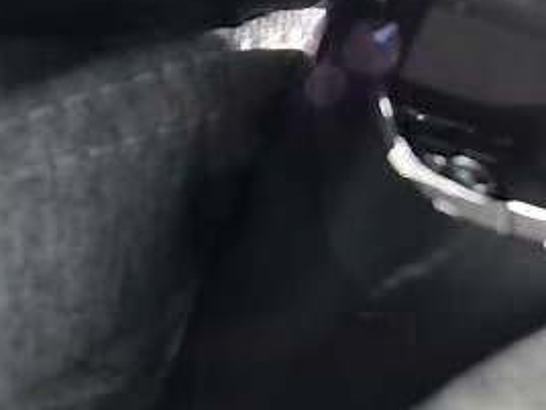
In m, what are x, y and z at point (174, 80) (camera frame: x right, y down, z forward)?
(-0.012, -0.014, 0.070)

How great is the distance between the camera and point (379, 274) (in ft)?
0.200

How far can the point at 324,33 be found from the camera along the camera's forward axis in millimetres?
70

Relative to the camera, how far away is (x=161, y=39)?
7.0 cm

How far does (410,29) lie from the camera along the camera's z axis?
6.4 centimetres

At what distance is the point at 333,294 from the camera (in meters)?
0.064

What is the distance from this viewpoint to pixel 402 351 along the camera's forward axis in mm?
67

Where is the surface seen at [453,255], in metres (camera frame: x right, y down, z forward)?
(0.016, 0.005, 0.059)

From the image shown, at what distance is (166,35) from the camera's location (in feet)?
0.229

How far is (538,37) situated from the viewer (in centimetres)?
6.5

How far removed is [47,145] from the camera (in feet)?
0.212

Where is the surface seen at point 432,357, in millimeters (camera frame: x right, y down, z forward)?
(16, 15, 67)
